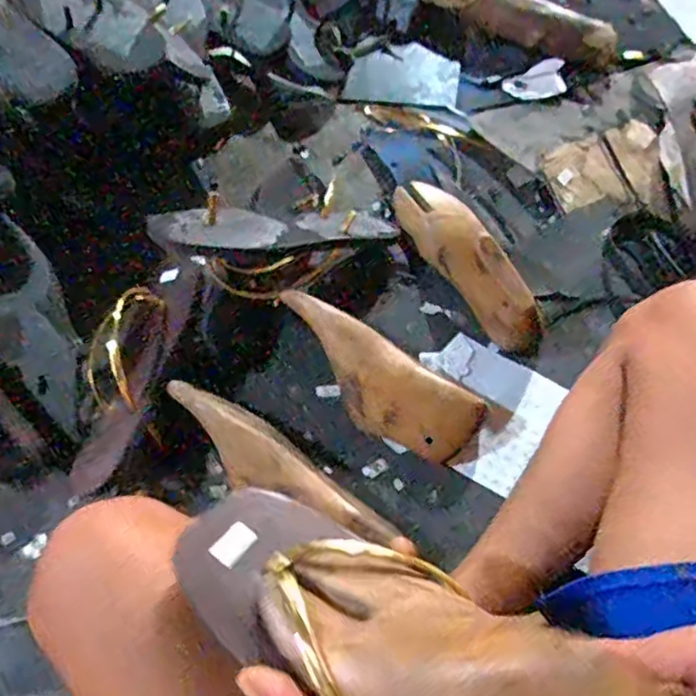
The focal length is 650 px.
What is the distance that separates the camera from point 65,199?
63.2 centimetres

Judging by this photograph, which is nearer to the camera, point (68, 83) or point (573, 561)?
point (573, 561)

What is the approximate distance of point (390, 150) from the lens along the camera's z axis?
0.762m

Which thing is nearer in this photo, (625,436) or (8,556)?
(625,436)

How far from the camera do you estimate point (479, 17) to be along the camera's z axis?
0.796 meters

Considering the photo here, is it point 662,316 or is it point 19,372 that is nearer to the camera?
point 662,316

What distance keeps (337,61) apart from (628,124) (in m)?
0.363

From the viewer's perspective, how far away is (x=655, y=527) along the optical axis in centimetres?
49.9

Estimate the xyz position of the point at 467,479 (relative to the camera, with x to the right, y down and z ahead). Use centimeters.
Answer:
(10.9, 12.0, 59.0)

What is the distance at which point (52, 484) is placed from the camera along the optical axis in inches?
23.50

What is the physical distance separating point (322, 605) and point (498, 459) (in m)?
0.316

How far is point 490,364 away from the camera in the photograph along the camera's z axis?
0.640m

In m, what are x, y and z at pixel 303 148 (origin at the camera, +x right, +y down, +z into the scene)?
(-0.053, -0.235, 0.762)

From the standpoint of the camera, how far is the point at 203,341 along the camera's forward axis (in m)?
0.640

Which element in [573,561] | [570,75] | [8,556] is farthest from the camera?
[570,75]

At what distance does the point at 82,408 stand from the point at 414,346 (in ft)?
1.067

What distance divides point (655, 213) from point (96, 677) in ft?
2.254

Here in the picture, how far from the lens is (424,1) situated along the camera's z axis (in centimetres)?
82.6

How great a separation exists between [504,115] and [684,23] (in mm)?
330

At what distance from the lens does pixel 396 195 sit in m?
0.723

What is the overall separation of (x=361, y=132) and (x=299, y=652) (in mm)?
619

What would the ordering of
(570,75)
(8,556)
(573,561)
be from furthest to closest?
(570,75), (8,556), (573,561)

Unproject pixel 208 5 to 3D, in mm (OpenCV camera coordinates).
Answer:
(-162, -400, 756)
